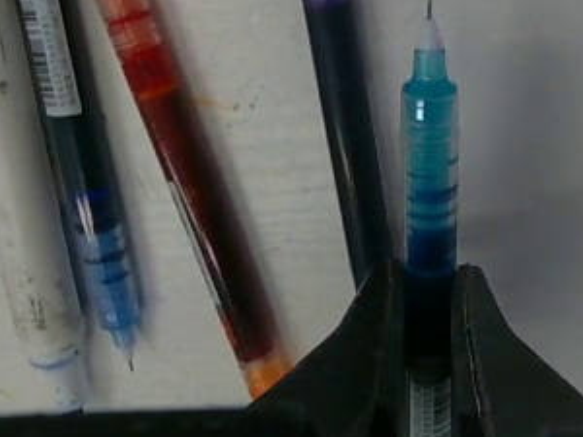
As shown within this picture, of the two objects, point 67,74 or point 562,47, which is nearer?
point 562,47

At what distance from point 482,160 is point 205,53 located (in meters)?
0.061

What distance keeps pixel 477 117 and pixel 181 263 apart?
0.257ft

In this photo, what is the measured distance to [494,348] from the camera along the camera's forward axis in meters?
0.096

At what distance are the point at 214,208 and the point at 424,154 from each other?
63 millimetres

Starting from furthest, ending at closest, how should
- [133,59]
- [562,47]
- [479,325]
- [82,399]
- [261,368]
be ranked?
[82,399] → [261,368] → [133,59] → [562,47] → [479,325]

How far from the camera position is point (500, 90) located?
143 millimetres

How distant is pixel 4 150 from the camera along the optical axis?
173 millimetres

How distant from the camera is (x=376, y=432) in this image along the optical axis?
0.074 meters

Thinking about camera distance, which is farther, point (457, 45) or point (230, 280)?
point (230, 280)

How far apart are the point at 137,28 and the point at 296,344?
79mm

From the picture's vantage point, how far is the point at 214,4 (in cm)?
15.6

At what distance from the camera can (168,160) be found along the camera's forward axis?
0.165 m

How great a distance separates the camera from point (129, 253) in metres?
0.189

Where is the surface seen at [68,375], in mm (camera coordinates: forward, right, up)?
(200, -52, -37)

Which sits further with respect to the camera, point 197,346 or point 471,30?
point 197,346

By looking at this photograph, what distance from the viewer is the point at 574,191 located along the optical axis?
0.146 meters

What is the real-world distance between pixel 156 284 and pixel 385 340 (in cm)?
9.9

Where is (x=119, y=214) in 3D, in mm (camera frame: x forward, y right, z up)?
(185, -38, 1)

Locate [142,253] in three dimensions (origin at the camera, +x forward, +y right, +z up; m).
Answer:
(0.188, -0.034, -0.008)

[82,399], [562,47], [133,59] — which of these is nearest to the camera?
[562,47]

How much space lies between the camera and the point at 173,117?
6.39 inches

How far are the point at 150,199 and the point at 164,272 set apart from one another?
0.062 ft
